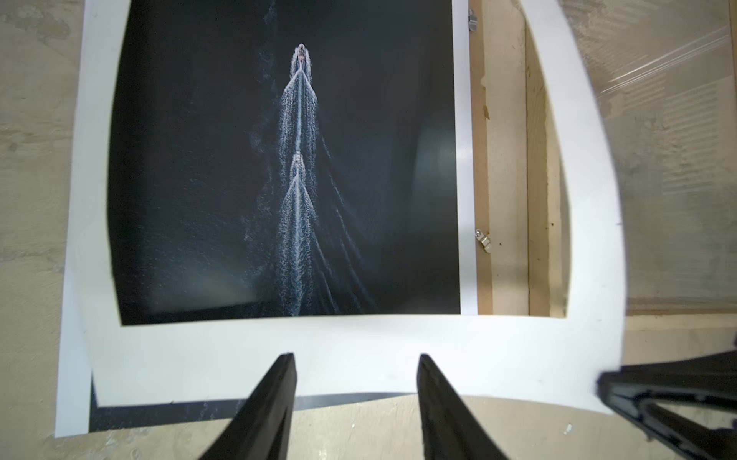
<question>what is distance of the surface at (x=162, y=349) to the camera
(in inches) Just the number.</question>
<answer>6.7</answer>
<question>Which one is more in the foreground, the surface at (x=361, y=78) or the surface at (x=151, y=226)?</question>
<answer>surface at (x=151, y=226)</answer>
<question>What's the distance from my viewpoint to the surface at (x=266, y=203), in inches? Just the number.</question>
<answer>7.6</answer>
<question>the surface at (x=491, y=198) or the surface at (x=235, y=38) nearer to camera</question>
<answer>surface at (x=235, y=38)</answer>
